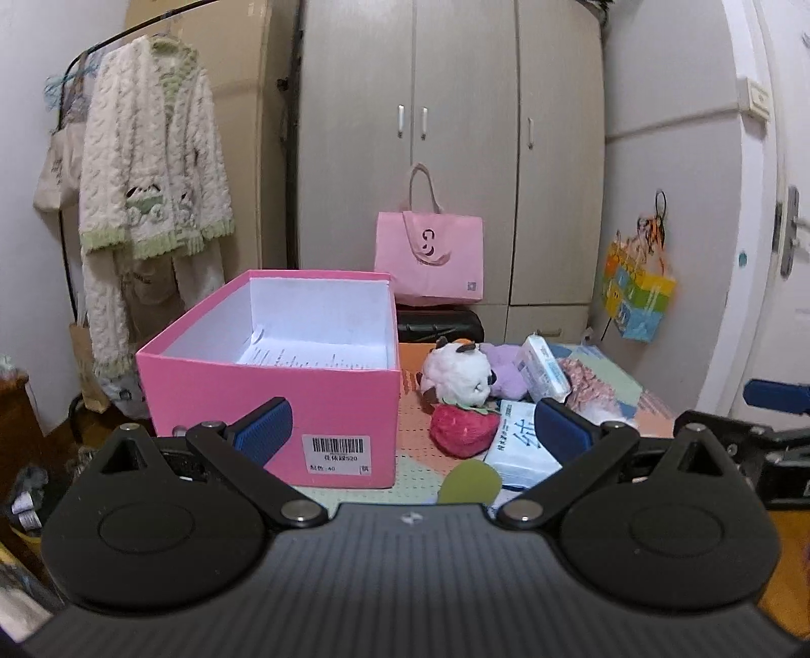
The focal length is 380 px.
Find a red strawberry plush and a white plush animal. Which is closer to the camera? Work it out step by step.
Red strawberry plush: at (463, 427), depth ~ 31.5 cm
White plush animal: at (457, 377), depth ~ 36.2 cm
Comparison: 31.5 < 36.2
Closer: red strawberry plush
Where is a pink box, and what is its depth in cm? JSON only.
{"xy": [219, 392], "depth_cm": 24.0}
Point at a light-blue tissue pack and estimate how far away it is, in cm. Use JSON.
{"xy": [521, 445], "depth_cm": 30.8}
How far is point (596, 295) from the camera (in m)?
1.30
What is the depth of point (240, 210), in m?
1.20
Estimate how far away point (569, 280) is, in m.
1.29
